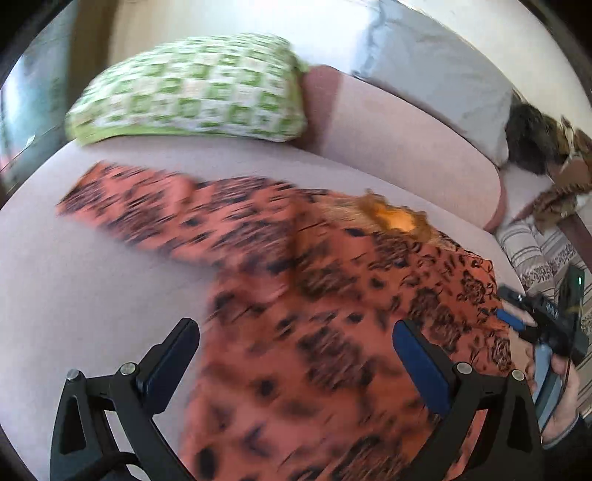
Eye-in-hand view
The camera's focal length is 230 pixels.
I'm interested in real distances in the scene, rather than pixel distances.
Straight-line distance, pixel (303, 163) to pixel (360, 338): 31.0 cm.
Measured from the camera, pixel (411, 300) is 24.1 cm away.
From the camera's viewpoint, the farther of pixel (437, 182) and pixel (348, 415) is pixel (437, 182).
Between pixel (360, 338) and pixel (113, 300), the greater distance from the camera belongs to pixel (360, 338).
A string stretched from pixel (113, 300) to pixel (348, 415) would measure 21.0 cm.
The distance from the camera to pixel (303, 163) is 38.5 cm.
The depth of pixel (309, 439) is 12.1 cm.
